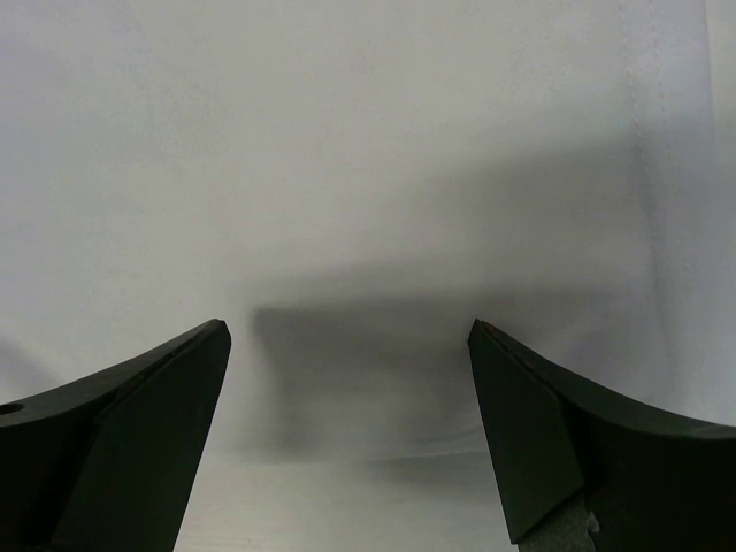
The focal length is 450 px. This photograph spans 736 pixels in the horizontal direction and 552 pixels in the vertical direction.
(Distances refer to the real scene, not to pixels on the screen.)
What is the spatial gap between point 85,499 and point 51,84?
0.14 m

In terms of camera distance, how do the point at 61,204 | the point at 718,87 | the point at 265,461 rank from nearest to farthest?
the point at 718,87 → the point at 61,204 → the point at 265,461

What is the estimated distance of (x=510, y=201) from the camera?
134mm

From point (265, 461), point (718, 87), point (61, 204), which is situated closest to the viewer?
point (718, 87)

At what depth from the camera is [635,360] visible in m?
0.14

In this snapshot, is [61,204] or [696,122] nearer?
[696,122]

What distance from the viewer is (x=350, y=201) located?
0.14m

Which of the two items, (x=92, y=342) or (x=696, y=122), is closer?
(x=696, y=122)

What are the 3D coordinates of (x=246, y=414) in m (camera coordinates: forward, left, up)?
(0.181, 0.049, -0.053)

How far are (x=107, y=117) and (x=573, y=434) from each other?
0.545 feet

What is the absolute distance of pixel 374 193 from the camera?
14.2 centimetres

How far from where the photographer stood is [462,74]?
0.412 feet

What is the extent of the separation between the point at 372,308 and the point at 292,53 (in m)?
0.08

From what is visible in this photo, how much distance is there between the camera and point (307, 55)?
5.21 inches

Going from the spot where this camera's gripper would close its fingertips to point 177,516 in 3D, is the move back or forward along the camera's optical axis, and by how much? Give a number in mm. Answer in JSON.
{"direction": "back", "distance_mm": 38}

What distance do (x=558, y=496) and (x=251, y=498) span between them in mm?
152

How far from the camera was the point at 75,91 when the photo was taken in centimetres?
15.1

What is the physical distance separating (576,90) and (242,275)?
0.12m

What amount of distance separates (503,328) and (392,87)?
8.2 cm

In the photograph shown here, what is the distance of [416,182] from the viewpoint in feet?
0.45

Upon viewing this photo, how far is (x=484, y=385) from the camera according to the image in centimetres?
13.5

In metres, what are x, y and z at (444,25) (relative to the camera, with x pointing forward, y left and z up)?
(0.123, -0.021, 0.071)

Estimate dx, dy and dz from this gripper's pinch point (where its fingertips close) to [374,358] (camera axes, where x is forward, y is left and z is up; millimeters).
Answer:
(11, -8, -10)

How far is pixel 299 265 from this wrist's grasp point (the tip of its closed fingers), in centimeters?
2.9

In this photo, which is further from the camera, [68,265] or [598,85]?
[68,265]

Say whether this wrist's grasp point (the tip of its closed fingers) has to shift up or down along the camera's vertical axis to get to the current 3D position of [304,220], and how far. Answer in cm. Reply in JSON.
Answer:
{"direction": "up", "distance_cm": 3.7}

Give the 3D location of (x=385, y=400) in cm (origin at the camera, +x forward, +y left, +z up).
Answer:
(16.5, -0.6, -4.3)
